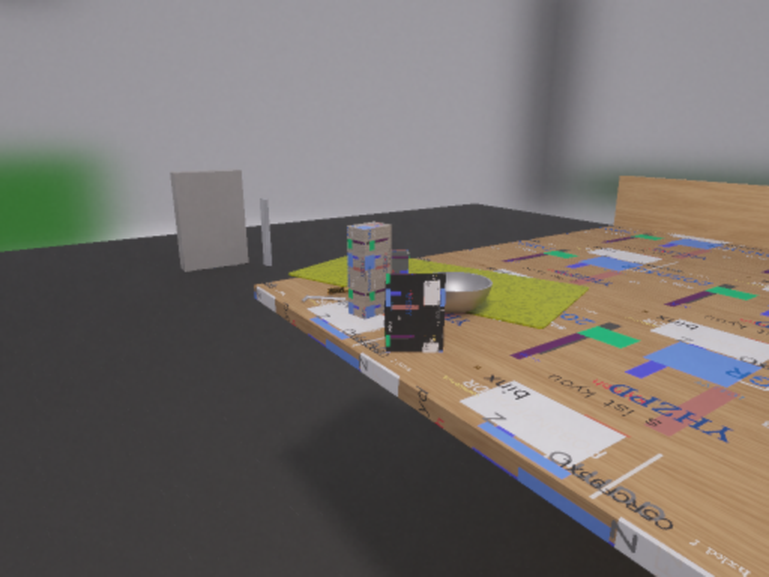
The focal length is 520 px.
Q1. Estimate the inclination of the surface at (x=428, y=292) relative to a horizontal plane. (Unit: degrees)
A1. 90

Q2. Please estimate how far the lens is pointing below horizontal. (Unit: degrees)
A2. 17

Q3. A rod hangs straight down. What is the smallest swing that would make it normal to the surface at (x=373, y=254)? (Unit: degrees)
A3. 90

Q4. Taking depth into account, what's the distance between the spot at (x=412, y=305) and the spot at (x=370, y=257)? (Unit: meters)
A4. 0.136

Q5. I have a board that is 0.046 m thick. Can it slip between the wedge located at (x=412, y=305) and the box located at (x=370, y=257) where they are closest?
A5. Nope.

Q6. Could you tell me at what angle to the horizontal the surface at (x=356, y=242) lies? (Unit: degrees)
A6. 90

